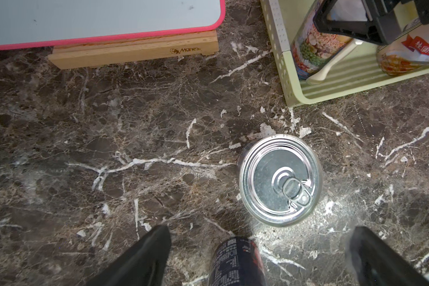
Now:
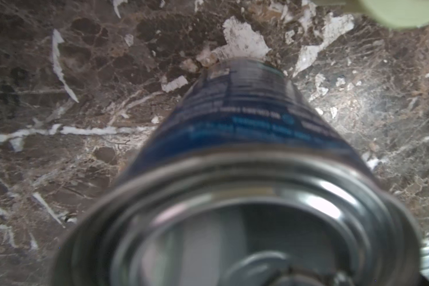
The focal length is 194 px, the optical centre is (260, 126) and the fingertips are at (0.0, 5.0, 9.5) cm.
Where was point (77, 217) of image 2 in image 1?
[150, 222]
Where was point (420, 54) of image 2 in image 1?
[341, 146]
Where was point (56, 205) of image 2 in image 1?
[143, 210]
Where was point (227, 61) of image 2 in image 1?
[259, 139]
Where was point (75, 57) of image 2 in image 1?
[197, 129]
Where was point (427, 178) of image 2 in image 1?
[365, 220]
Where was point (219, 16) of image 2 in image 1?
[259, 121]
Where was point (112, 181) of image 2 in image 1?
[184, 196]
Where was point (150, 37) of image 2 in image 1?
[230, 125]
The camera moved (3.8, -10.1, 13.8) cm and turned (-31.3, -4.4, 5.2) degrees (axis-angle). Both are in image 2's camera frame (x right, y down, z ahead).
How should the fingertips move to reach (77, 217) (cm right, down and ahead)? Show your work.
In image 1: (150, 222)
Lens distortion: small
With the camera's turn undone = (150, 222) rotated by (31.3, 4.4, -5.2) degrees = (183, 115)
Shift in x = 183 − 77 = 106 px
Pixels from centre = 183 − 260 = -77 px
Depth = (focal length × move right − pixels from centre × move ahead) / shift = (194 × 3.8 − (-77) × 13.8) / 106 = (737.2 − (-1062.6)) / 106 = 1799.8 / 106 = 17.0 cm
Right of the camera ≈ -16.0 cm
Down from the camera ≈ 7.5 cm
From the fingertips = (right, down, depth) − fingertips = (-16.0, 7.5, 17.0) − (0.0, 5.0, 9.5) = (-16.0, 2.5, 7.5) cm
Between the fingers? no
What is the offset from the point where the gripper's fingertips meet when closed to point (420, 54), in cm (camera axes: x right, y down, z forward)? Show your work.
In image 1: (341, 146)
Lens distortion: small
With the camera's turn undone = (341, 146) rotated by (31.3, 4.4, -5.2) degrees = (366, 22)
Shift in x = 366 − 420 = -54 px
Pixels from centre = 366 − 260 = 106 px
Depth = (focal length × move right − pixels from centre × move ahead) / shift = (194 × 3.8 − 106 × 13.8) / (-54) = (737.2 − 1462.8) / (-54) = -725.6 / (-54) = 13.4 cm
Right of the camera ≈ 11.1 cm
Down from the camera ≈ -4.7 cm
From the fingertips = (right, down, depth) − fingertips = (11.1, -4.7, 13.4) − (0.0, 5.0, 9.5) = (11.1, -9.7, 3.9) cm
Between the fingers? no
